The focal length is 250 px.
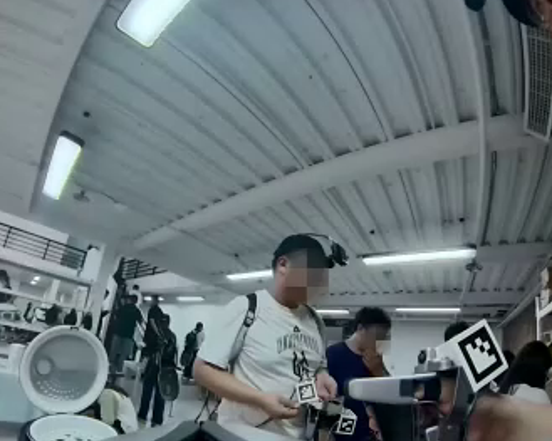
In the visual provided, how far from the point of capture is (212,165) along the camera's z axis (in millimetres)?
2485

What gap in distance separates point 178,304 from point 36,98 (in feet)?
13.97

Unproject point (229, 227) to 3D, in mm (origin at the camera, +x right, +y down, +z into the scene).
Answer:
(-615, 77, 3440)

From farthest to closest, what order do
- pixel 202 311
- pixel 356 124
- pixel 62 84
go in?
pixel 202 311 > pixel 356 124 > pixel 62 84

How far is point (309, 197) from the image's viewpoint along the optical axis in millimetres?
2784

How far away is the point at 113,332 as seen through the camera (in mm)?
3148

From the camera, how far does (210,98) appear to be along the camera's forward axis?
6.075 ft

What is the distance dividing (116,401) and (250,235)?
105.87 inches

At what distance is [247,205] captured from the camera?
2763 mm

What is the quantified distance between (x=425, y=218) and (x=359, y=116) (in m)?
1.51

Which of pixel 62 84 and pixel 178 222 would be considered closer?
pixel 62 84

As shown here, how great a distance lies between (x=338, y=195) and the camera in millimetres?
2721

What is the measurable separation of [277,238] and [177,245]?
1.67 meters

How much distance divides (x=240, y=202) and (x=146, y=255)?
92.94 inches

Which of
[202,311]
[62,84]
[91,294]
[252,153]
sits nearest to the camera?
[62,84]

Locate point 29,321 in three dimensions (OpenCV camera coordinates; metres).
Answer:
(-3.305, 1.183, 2.209)

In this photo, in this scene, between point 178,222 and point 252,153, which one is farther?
point 178,222

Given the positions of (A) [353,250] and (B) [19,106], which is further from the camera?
(A) [353,250]

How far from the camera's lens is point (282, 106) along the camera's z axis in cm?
193.1

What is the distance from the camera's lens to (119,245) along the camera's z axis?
3.83 metres

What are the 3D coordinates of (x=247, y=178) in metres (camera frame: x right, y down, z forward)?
(-0.274, -0.426, 2.655)

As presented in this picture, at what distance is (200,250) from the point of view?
411.1 centimetres

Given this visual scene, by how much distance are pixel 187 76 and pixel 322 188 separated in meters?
1.41
